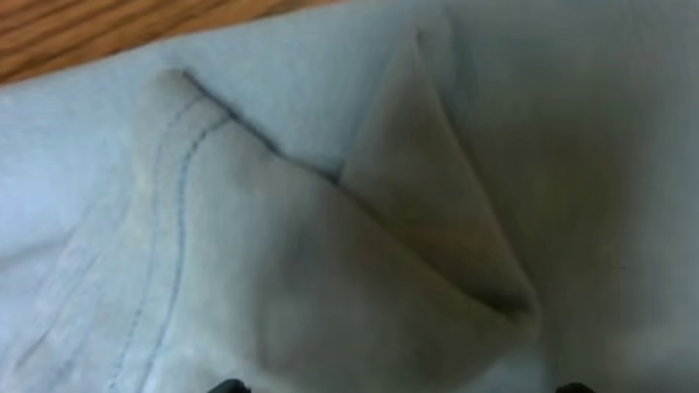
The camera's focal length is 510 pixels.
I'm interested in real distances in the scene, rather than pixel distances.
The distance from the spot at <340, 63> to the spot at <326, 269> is 45 mm.
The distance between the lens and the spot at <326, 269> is 114 mm.
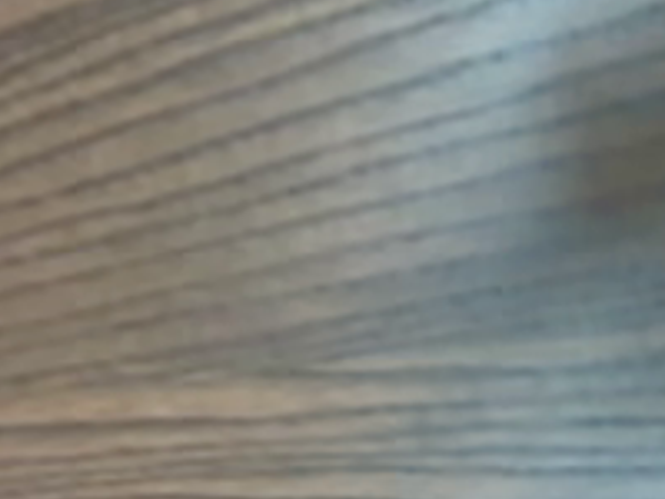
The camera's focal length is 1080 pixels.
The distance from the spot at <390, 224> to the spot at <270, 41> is 50 mm.
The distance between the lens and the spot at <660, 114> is 224 mm.
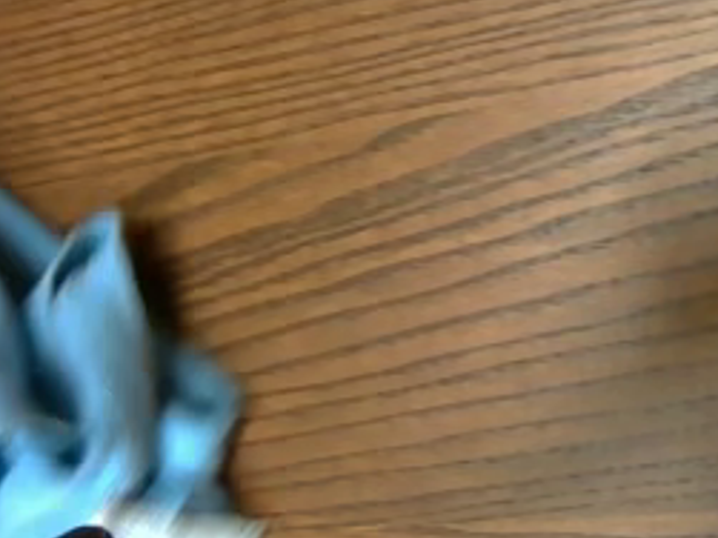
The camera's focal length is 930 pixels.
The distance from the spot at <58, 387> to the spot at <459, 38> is 162 mm.
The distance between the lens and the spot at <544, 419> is 261 mm.
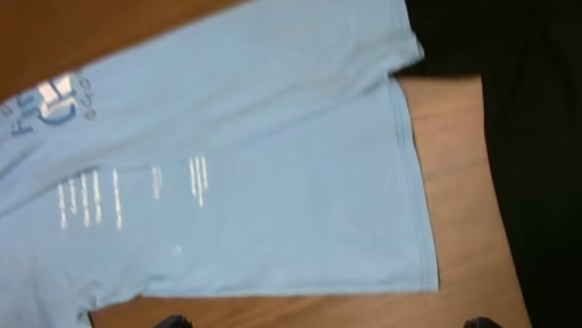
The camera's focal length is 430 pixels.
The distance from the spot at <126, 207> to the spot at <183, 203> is 86 mm.
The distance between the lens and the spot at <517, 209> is 393 mm.
